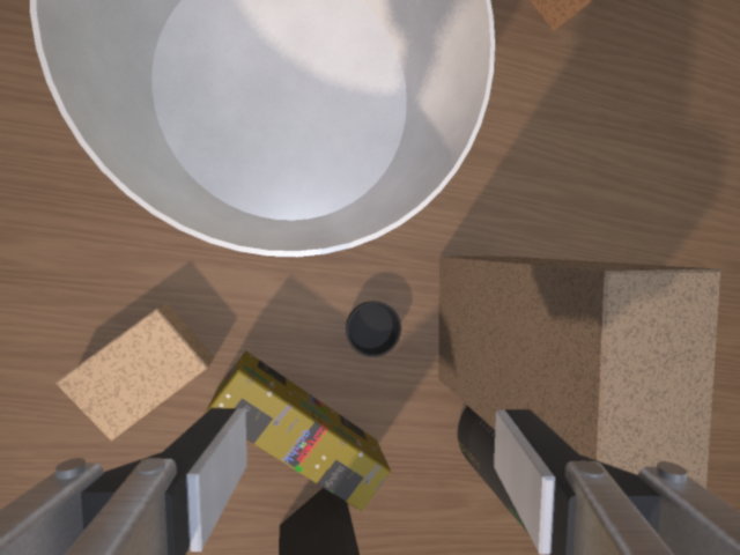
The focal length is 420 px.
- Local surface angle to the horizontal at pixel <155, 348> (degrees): 0°
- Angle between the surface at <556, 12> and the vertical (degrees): 0°
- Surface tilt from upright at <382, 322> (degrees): 90°
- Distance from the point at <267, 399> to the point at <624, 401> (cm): 14 centimetres
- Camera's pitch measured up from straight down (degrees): 12°
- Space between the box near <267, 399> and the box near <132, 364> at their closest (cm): 1 centimetre
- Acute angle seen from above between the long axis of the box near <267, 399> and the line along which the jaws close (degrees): 38°
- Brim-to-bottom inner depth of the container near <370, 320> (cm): 1 centimetre
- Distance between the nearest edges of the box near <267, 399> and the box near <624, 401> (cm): 5 centimetres
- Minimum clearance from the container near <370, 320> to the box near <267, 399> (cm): 4 centimetres
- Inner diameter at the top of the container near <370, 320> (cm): 3 centimetres
